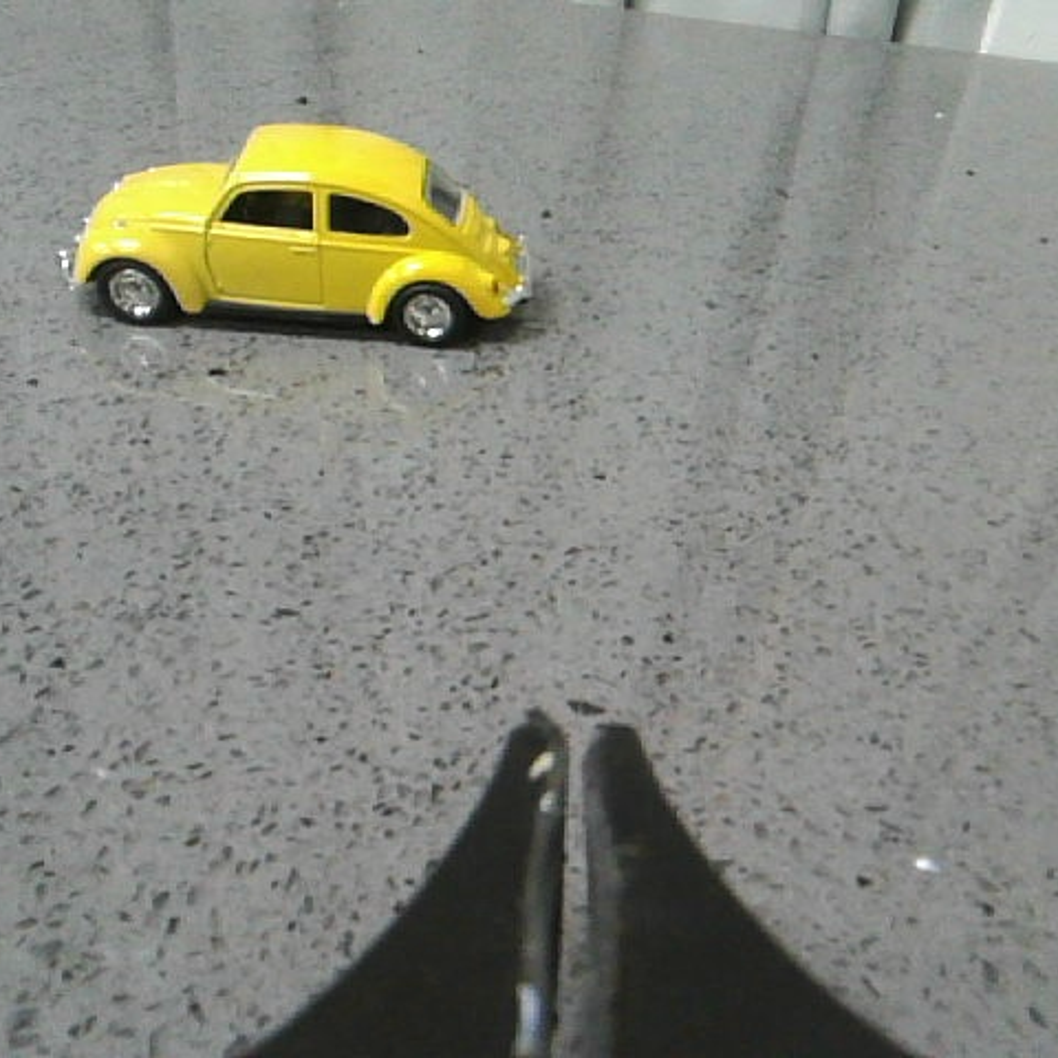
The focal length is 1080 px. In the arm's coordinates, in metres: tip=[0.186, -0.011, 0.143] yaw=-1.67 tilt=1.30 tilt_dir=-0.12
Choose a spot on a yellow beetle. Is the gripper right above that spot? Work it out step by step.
Yellow beetle: pixel (331, 219)
Where the gripper would land: (555, 1010)
Gap right in the picture: about -0.054 m
Gap up in the picture: about 0.168 m
Picture right, in the arm's axes = (cos(yaw), sin(yaw)) = (cos(-1.67), sin(-1.67)) = (-0.099, -0.995)
Picture up, in the arm's axes = (-sin(yaw), cos(yaw)) = (0.995, -0.099)
Move = gap right * picture right + gap up * picture up = -0.054 * (-0.099, -0.995) + 0.168 * (0.995, -0.099) = (0.173, 0.037) m
Target = tip + move = (0.186, -0.011) + (0.173, 0.037) = (0.359, 0.026) m
Length of the move = sqrt(0.173^2 + 0.037^2) = 0.177 m
Lined up (within 0.02 m)? 0.177 >= 0.02, so no
